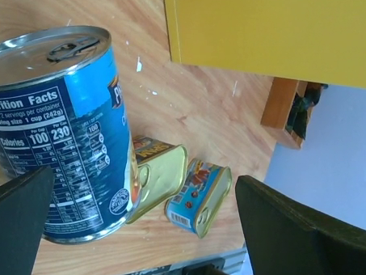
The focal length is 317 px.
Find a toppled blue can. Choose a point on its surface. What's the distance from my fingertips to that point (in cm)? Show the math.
Where the fingertips would meet: at (143, 179), depth: about 14.9 cm
Toppled blue can: at (59, 128), depth: about 15.1 cm
Forward = object depth - fingertip depth = 15.1 - 14.9 = 0.2 cm
Right of the fingertips: about -4.0 cm
Down from the fingertips: about -2.4 cm
Straight-line distance = sqrt(forward^2 + right^2 + down^2) = sqrt(0.2^2 + (-4.0)^2 + (-2.4)^2) = 4.7 cm
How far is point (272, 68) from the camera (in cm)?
28.2
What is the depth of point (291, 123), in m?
0.657
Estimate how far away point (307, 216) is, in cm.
9.3
